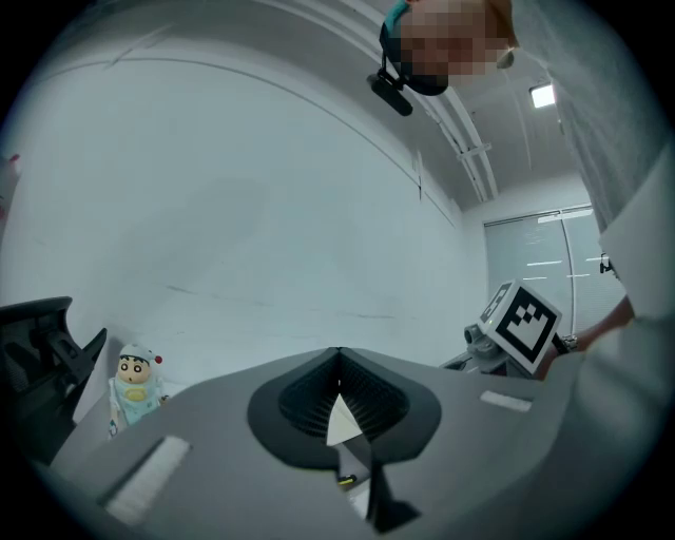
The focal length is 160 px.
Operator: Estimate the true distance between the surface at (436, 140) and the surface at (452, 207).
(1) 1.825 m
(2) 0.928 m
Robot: (2) 0.928 m
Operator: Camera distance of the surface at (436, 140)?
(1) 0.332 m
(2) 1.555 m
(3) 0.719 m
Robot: (2) 1.555 m
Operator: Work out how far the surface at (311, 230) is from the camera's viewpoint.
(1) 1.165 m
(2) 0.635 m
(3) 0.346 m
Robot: (2) 0.635 m
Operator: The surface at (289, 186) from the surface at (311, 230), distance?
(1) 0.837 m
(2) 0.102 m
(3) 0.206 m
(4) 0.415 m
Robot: (3) 0.206 m
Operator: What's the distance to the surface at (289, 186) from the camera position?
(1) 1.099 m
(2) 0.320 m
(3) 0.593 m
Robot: (3) 0.593 m
